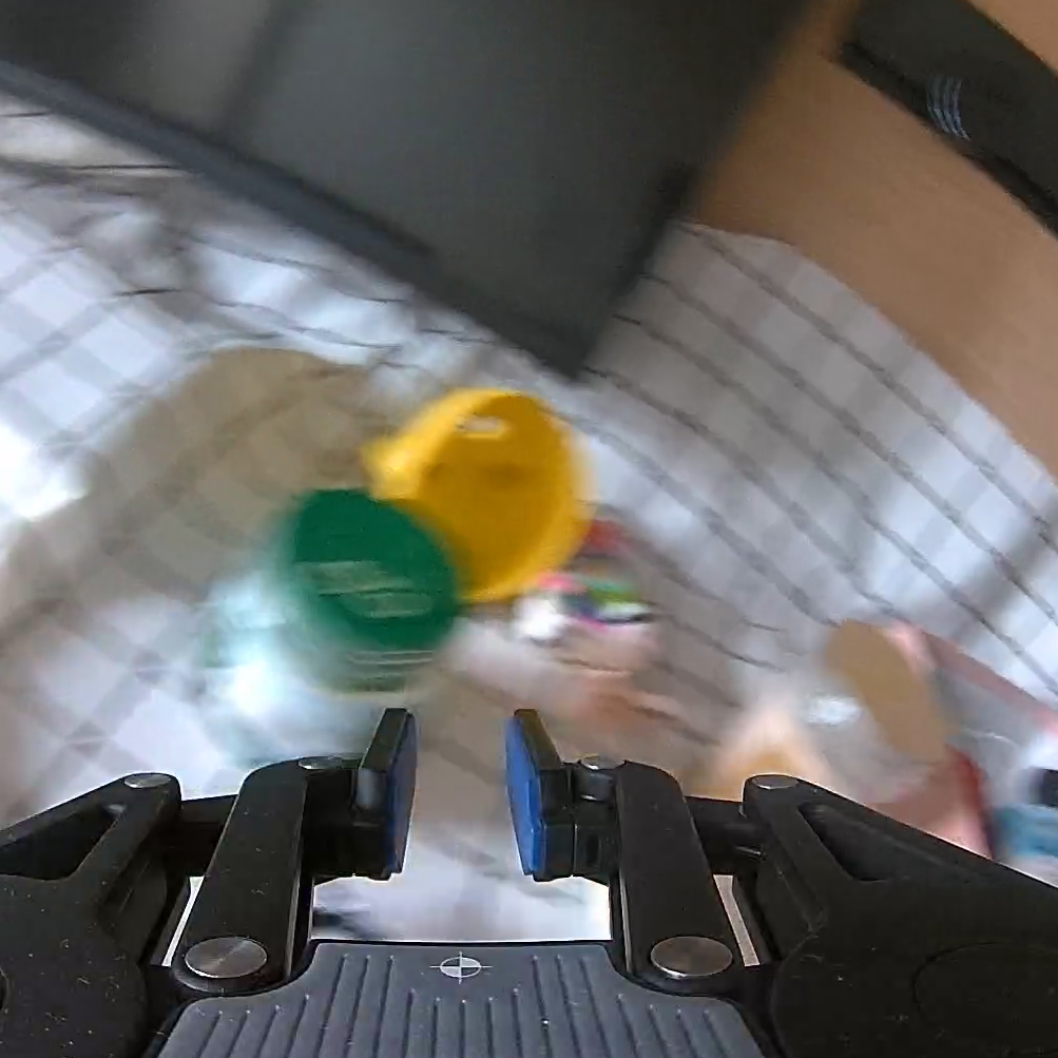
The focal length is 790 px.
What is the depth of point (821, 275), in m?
0.434
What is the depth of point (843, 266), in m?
0.426
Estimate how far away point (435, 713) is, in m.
0.323
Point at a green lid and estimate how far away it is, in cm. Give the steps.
Position in the image: (369, 580)
Opposite edges: (273, 565), (455, 576)
Size in the image = sqrt((455 - 273)^2 + (576 - 565)^2) = 182 px
Physical size ≈ 6.0 cm
Distance = focal length * physical size / size in the image = 790 * 6.0 / 182 = 26.0 cm
